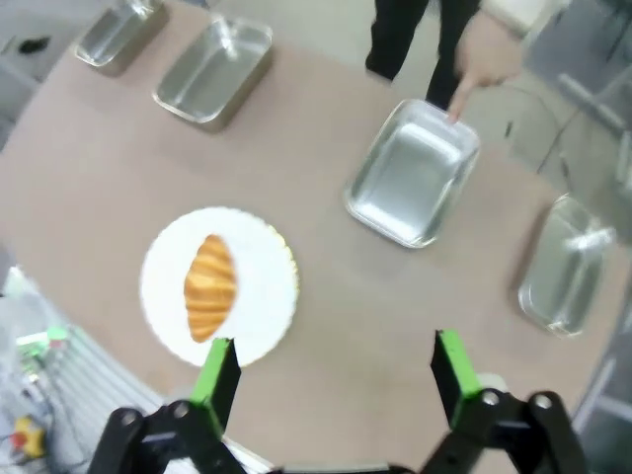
How far from the camera would you say the spot at (52, 351) is?
~0.609 meters
Taking depth into account, what's the distance between the spot at (276, 375) and the spot at (52, 351)?
~0.549 meters
Distance, the spot at (391, 444) to the spot at (250, 440)?
~0.203 meters
Looking at this photo, what's the depth of the spot at (448, 308)?
~0.466 meters
Camera distance of the spot at (48, 259)?
~0.503 meters
Need depth of the spot at (276, 375) from the camera.
~0.466 meters
If I drew a straight line from the spot at (360, 445) to the spot at (48, 259), how long would it be?
~0.598 meters
How far does the camera sit from the spot at (391, 444)?
~0.445 meters
